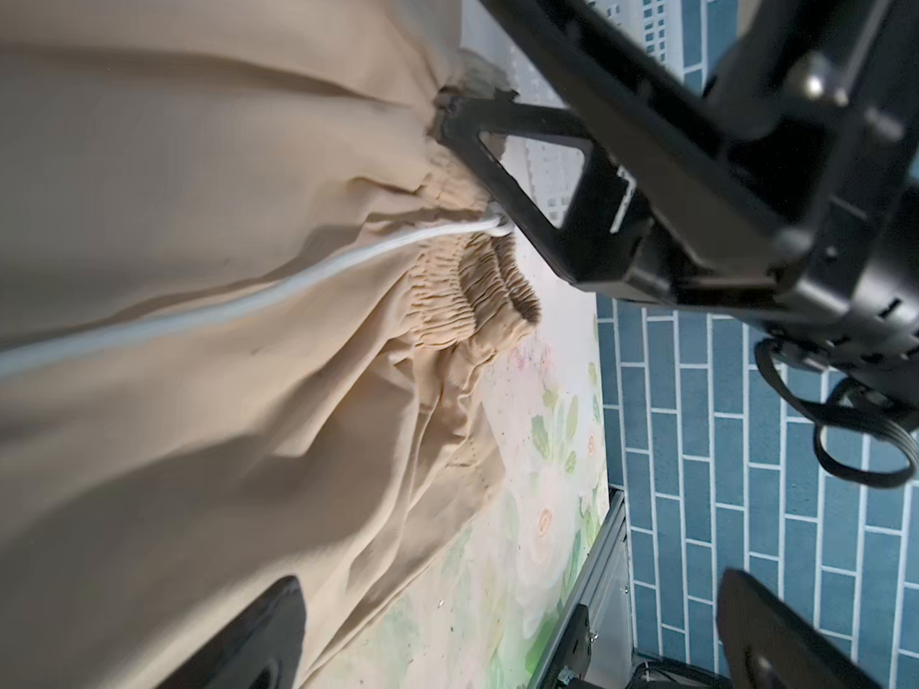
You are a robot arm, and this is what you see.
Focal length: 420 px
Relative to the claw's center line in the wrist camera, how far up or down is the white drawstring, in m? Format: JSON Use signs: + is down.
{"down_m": -0.039}
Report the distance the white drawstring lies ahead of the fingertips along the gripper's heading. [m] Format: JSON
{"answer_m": 0.076}
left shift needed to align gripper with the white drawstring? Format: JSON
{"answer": true}
